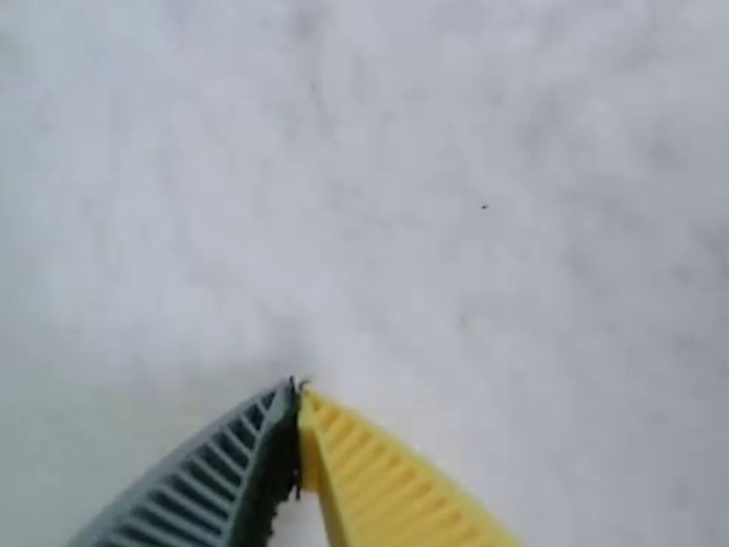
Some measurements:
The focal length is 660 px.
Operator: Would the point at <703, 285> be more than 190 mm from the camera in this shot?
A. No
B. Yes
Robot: A
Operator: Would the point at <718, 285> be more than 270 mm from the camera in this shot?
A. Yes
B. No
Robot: B
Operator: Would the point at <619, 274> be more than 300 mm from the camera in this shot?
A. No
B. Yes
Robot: A
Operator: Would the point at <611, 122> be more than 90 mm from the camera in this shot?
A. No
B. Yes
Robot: B
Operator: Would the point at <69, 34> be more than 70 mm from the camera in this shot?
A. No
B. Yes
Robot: B
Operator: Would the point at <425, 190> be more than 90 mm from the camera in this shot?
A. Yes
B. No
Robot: A
